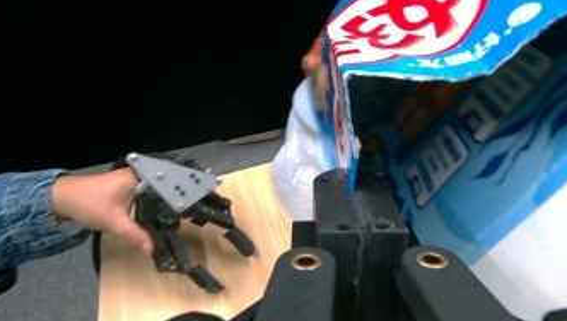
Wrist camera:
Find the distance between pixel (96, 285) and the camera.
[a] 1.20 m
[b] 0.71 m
[a]
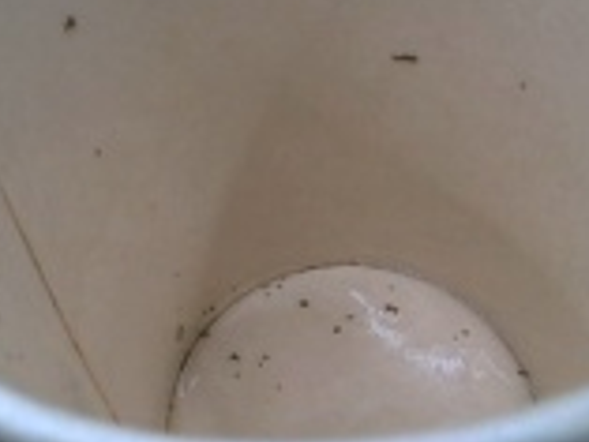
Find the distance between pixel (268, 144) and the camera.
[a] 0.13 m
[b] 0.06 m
[a]
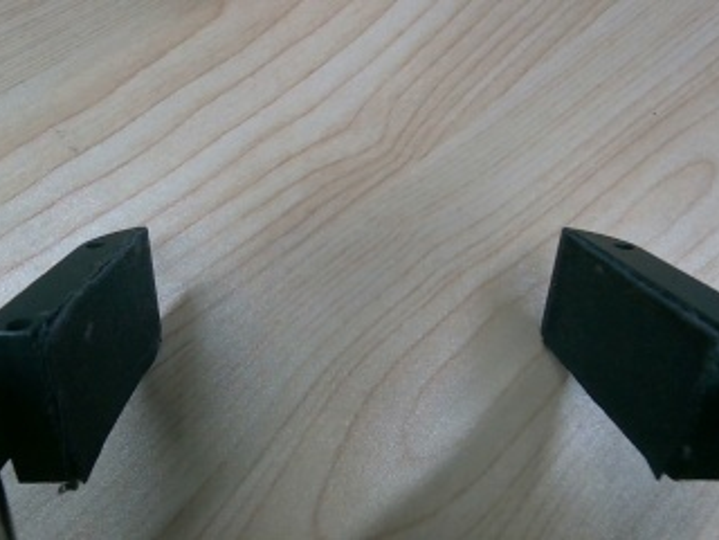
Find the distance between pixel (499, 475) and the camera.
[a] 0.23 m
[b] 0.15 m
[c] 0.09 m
[c]
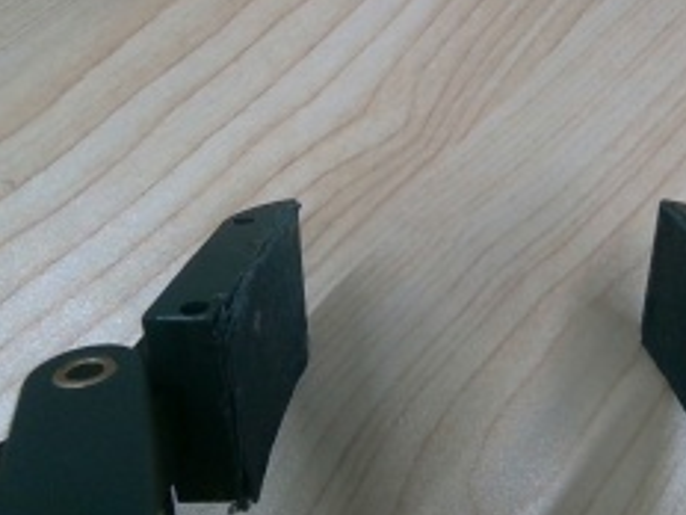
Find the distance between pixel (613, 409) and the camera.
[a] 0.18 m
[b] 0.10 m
[b]
